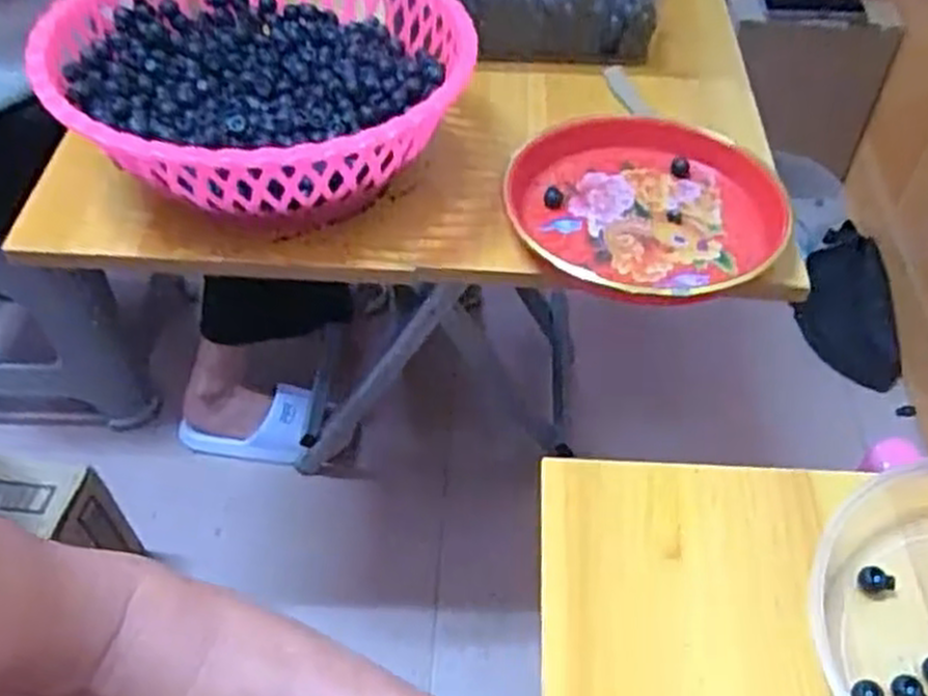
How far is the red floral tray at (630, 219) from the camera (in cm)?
64.4
